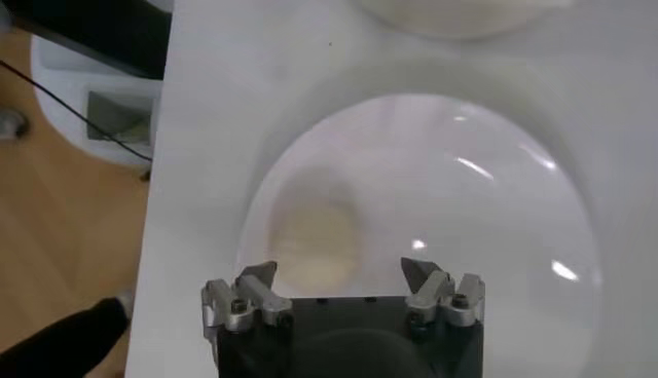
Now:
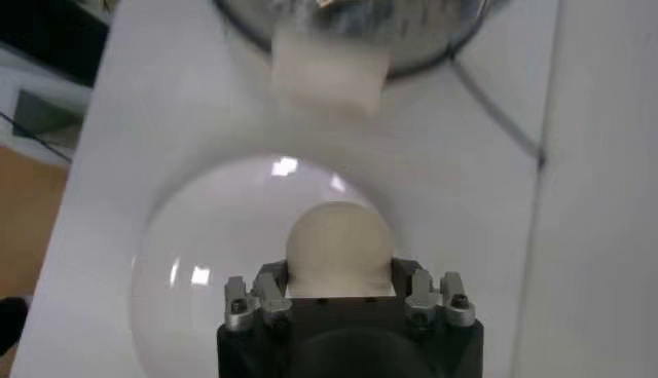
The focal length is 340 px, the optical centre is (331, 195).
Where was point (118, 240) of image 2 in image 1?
[223, 225]
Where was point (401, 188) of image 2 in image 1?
[573, 123]
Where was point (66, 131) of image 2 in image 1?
[138, 129]
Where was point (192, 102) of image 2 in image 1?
[288, 45]
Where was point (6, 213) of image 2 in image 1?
[96, 217]
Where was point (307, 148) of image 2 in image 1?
[440, 85]
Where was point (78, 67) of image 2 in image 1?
[142, 58]
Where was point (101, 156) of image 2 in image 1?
[191, 126]
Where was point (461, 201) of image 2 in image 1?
out of view
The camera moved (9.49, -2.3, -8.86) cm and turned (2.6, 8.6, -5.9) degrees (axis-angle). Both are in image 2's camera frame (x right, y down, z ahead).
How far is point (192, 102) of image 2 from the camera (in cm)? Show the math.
Match in image 1: (288, 45)
Lens distortion: small
With the camera's turn undone = (288, 45) rotated by (-2.6, -8.6, 5.9) degrees = (251, 53)
Disparity in x = 251 − 192 = 59 px
Pixels from centre = 251 − 331 = -80 px
Depth = (focal length × move right − pixels from centre × move ahead) / disparity = (340 × 9.49 − (-80) × (-8.86)) / 59 = (3226.6 − 708.8) / 59 = 2517.8 / 59 = 42.7 cm
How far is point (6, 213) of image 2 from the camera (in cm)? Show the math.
Match in image 1: (96, 217)
Lens distortion: small
With the camera's turn undone = (96, 217) rotated by (-2.6, -8.6, 5.9) degrees = (8, 206)
Disparity in y = 206 − 213 = -7 px, too small to triangulate
Depth ≈ 104.2 cm
